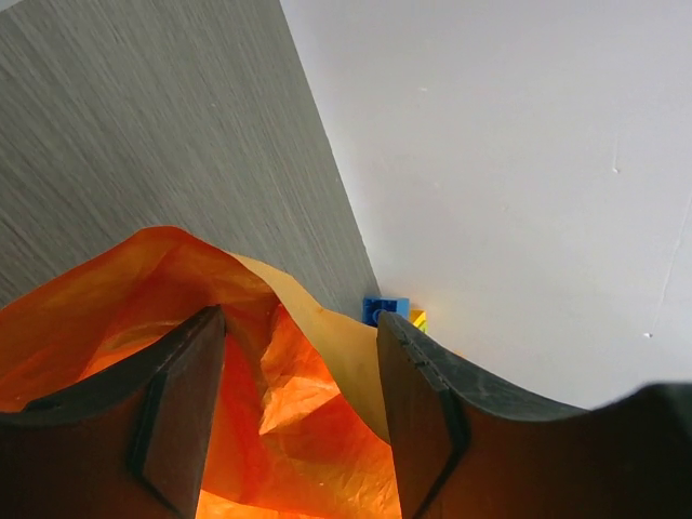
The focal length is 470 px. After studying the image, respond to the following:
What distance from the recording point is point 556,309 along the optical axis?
44.5cm

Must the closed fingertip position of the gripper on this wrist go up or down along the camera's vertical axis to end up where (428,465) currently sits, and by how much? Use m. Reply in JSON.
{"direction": "down", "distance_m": 0.019}

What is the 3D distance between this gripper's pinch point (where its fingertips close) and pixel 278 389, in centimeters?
2.4

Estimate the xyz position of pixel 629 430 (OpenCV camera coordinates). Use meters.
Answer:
(0.023, 0.014, 0.040)

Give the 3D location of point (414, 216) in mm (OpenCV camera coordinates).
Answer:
(58, -37, 410)

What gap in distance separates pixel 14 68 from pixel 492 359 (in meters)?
0.505

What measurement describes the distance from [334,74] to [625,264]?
27.1cm

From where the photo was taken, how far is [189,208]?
218 mm

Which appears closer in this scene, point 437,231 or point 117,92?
point 117,92

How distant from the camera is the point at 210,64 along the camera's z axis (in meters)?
0.228

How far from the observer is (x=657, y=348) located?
1.461 ft

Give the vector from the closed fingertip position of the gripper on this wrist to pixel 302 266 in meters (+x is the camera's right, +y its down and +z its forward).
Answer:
(-0.015, -0.014, 0.174)

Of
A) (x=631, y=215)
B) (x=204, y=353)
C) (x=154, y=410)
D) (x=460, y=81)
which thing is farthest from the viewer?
(x=631, y=215)

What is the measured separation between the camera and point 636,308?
41.7cm

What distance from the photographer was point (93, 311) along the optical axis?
0.418 ft

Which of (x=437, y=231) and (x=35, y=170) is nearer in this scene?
(x=35, y=170)

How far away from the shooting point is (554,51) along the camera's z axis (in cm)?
28.4

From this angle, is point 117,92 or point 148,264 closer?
point 148,264

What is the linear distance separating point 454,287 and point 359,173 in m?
0.153

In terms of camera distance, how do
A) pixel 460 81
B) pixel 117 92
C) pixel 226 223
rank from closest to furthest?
pixel 117 92 → pixel 226 223 → pixel 460 81

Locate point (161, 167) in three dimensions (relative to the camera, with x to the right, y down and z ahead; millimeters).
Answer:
(-82, -41, 200)

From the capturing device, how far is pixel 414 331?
124mm

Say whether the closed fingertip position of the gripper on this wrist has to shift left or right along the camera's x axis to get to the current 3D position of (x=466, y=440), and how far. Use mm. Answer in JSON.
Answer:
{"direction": "right", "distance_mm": 33}

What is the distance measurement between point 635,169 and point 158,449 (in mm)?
345

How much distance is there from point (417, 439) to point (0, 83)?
16.0 cm

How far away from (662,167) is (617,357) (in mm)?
222

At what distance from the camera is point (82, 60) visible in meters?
0.164
